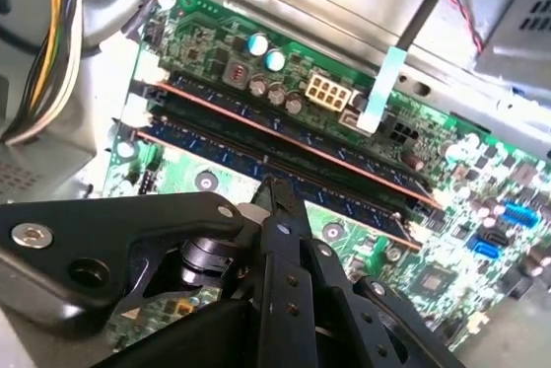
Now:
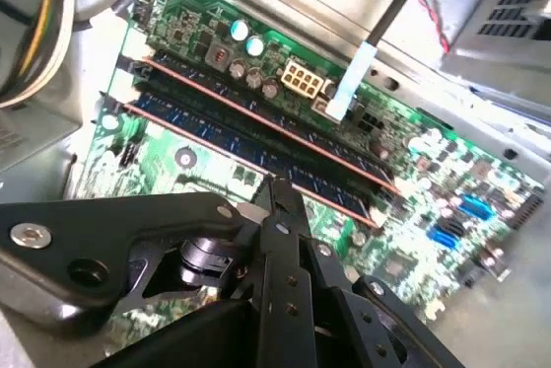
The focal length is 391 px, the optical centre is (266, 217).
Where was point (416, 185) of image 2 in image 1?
[453, 195]
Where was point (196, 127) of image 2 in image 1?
[216, 152]
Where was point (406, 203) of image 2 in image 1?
[444, 215]
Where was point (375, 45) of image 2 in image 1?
[405, 50]
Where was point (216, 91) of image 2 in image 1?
[235, 110]
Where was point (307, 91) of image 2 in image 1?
[333, 104]
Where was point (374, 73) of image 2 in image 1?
[402, 79]
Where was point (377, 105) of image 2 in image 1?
[408, 113]
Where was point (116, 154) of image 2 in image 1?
[134, 182]
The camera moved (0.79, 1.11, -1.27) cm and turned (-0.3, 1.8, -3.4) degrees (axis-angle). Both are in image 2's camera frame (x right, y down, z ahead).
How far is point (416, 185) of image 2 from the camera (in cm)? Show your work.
Match in image 1: (453, 195)
Lens distortion: small
With the camera's turn undone = (453, 195) rotated by (0.3, -1.8, 3.4) degrees = (439, 204)
Disparity in x = 439 - 416 = 23 px
Pixels from centre = 439 - 266 = 173 px
Depth = (focal length * move right - pixels from centre * move ahead) / disparity = (391 * 0.79 - 173 * (-1.27)) / 23 = (308.89 - (-219.71)) / 23 = 528.6 / 23 = 23.0 cm
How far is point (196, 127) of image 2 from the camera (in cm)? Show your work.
Match in image 1: (216, 152)
Lens distortion: small
With the camera's turn undone = (216, 152) rotated by (0.3, -1.8, 3.4) degrees = (207, 146)
Disparity in y = 146 - 127 = 19 px
Pixels from centre = 146 - 217 = -71 px
Depth = (focal length * move down - pixels from centre * move ahead) / disparity = (391 * 1.11 - (-71) * (-1.27)) / 19 = (434.01 - 90.17) / 19 = 343.84 / 19 = 18.1 cm
